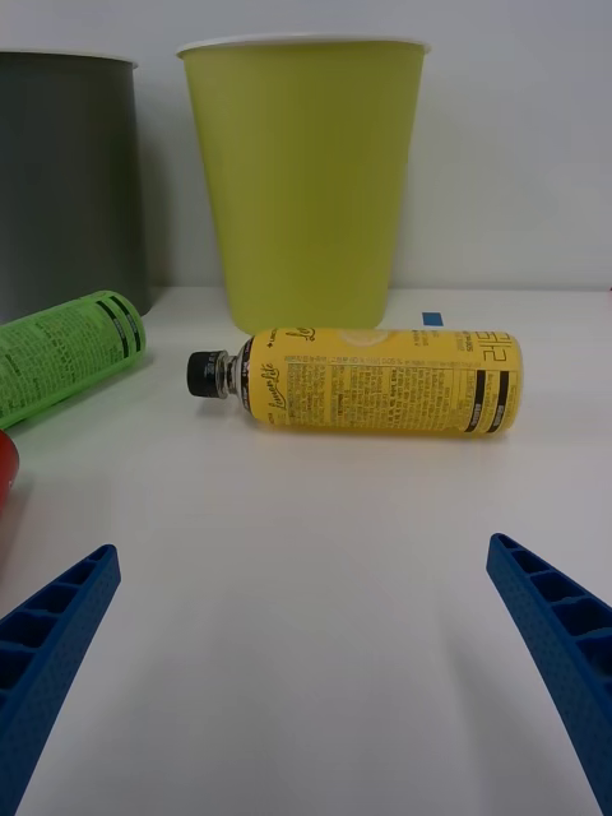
The yellow-label bottle seen at column 369, row 379 is roughly 2.7 in across.
Of the two, the gray bin seen at column 70, row 179 and the yellow-label bottle seen at column 369, row 379, the one nearest the camera is the yellow-label bottle.
The Euclidean distance from the gray bin seen at column 70, row 179 to the light green bin seen at column 307, row 179 measures 8.1 in.
The length of the yellow-label bottle seen at column 369, row 379 is about 8.1 in.
The green-label bottle seen at column 63, row 355 lies at roughly 13.5 in from the camera.
